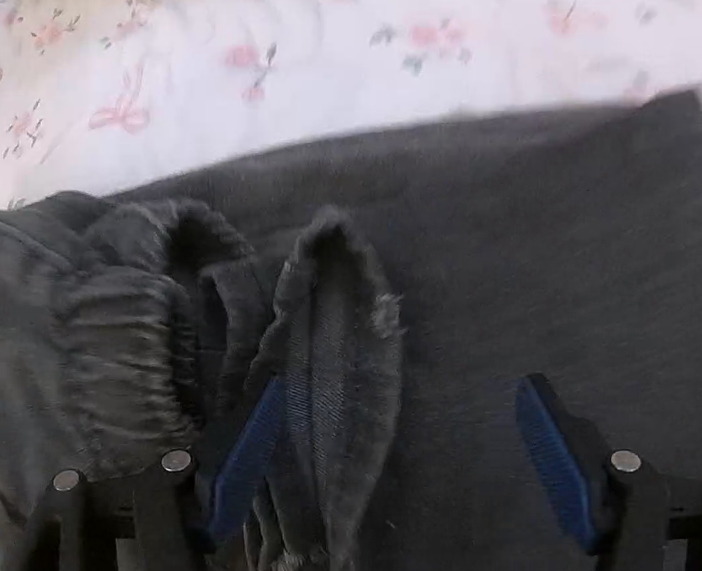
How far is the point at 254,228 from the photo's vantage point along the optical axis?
175 millimetres

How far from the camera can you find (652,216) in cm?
16.2

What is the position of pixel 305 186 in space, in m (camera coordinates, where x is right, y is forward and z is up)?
(-0.021, 0.179, 0.044)

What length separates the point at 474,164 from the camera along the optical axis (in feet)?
0.57

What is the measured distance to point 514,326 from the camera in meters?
0.16

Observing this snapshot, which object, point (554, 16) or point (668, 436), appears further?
point (554, 16)

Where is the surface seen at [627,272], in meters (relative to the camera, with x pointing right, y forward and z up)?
(0.127, 0.159, 0.005)

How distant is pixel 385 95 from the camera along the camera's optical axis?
0.20 metres

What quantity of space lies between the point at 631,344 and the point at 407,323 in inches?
4.13

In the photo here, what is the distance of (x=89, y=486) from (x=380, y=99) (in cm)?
20.4

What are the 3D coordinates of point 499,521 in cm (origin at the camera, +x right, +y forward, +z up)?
(6.0, 14.5, -10.1)

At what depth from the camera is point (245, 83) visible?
208 mm

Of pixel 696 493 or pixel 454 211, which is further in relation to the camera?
pixel 454 211

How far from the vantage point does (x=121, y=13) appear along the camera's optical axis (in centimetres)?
22.8

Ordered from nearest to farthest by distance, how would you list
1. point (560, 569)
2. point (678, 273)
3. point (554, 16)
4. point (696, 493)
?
point (696, 493)
point (560, 569)
point (678, 273)
point (554, 16)

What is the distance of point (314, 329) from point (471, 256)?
7.3 cm

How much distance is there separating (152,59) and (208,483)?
25.7 centimetres

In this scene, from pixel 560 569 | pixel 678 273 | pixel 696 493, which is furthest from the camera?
pixel 678 273

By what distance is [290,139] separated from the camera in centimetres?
19.9

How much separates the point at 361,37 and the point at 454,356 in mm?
180

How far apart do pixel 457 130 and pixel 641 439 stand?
0.17 m

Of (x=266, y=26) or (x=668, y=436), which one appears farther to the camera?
(x=266, y=26)

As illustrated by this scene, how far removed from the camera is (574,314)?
0.16 metres
